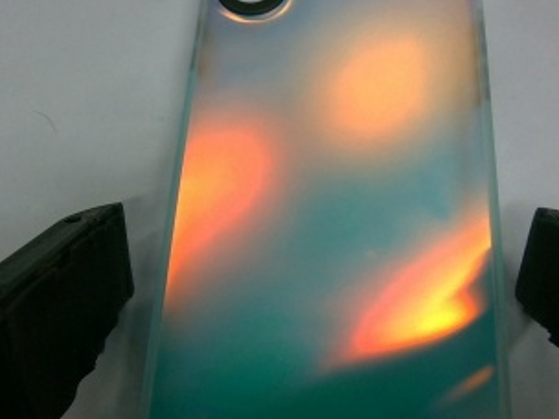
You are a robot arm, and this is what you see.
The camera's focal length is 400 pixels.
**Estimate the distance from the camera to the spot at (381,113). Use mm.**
105mm

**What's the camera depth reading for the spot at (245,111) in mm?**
107mm

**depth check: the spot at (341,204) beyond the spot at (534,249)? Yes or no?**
yes

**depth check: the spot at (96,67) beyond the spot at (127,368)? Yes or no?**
yes

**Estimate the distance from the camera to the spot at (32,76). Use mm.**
111mm

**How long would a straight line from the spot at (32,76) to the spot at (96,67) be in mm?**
18mm

